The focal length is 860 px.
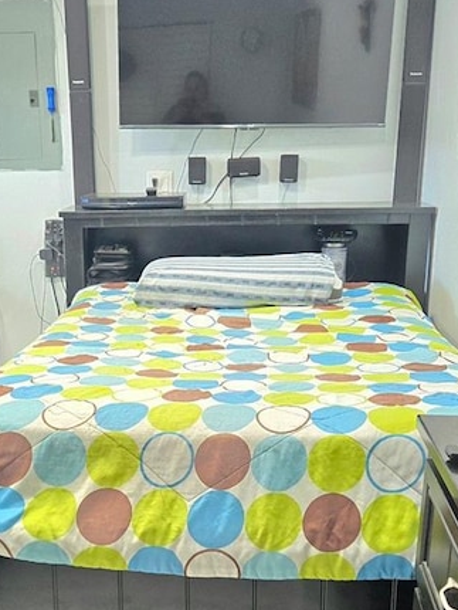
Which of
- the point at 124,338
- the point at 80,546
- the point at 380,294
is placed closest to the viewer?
the point at 80,546

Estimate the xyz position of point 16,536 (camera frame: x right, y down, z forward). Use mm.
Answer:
(-423, 460, 1652)

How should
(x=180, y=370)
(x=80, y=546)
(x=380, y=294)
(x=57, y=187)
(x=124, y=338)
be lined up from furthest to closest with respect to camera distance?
(x=57, y=187), (x=380, y=294), (x=124, y=338), (x=180, y=370), (x=80, y=546)

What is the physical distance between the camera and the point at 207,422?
1.71 metres

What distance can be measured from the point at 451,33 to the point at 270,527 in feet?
7.33

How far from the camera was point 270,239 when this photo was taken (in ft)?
11.7

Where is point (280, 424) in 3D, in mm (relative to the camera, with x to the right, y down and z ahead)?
(100, 238, 1706)

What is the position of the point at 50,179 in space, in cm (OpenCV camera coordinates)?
(-76, -53, 371)

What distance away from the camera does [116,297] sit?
303 centimetres

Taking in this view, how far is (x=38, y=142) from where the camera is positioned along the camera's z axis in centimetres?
367

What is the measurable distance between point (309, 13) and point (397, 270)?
41.0 inches

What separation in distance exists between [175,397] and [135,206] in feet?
5.57

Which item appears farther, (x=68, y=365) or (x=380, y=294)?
(x=380, y=294)

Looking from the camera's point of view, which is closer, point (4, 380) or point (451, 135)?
point (4, 380)

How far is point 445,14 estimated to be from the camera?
11.1ft

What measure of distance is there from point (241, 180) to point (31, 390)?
6.63ft

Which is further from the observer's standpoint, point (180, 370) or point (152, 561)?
point (180, 370)

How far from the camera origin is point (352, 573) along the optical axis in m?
1.65

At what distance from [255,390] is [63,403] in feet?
1.39

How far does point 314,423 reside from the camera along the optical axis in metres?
1.71

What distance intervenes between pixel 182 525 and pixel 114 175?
2293 mm

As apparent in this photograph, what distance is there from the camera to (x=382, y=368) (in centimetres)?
210

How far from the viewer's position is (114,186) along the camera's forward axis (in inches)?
146
